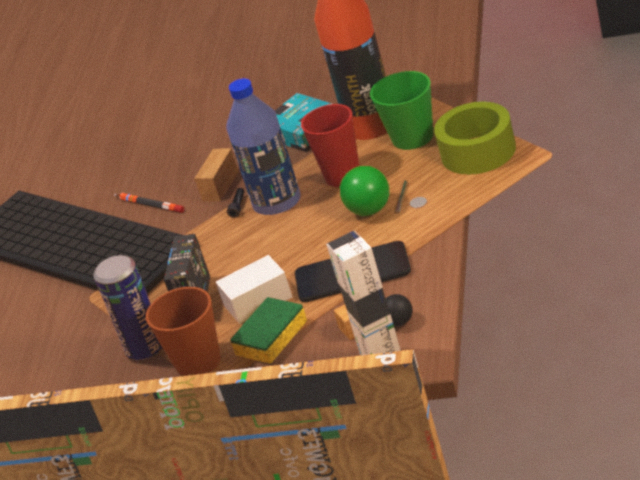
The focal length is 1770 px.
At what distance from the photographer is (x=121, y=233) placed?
8.023 ft

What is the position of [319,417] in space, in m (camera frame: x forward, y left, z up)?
(1.840, 0.001, -0.184)

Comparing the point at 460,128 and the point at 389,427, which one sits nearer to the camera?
the point at 389,427

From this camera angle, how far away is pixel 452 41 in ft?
8.779

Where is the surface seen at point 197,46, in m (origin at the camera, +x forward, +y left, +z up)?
(2.860, 0.198, 0.312)

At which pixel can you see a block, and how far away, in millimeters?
[253,287], 2230 millimeters

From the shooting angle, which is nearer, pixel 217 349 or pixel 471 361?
pixel 217 349

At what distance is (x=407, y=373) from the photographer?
1.789 m

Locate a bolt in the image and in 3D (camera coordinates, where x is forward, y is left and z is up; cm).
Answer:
[235, 204], at (243.2, 11.6, 4.9)

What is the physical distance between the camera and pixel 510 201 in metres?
3.863

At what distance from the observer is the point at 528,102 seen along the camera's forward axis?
4.158m

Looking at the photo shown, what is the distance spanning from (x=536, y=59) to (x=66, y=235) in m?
2.070

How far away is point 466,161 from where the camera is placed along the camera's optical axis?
237.0 centimetres

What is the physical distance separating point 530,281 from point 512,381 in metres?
0.301

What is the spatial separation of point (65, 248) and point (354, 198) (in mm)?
421

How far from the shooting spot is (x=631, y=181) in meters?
3.814

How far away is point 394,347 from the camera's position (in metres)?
2.083

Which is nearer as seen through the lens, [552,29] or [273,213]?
[273,213]

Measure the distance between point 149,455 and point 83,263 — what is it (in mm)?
564
